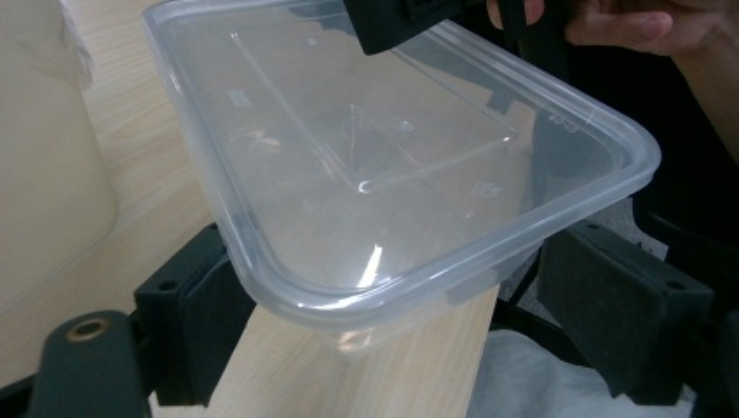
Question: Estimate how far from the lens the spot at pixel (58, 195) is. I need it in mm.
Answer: Approximately 157 mm.

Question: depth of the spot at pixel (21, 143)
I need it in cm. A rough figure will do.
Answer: About 13 cm.

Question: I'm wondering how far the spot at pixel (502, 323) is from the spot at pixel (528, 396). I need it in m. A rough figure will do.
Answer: It comes to 0.12 m.

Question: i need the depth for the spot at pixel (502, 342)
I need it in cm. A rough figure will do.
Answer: About 31 cm.

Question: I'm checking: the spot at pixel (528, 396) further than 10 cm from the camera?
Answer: yes

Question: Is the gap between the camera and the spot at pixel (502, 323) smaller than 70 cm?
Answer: yes

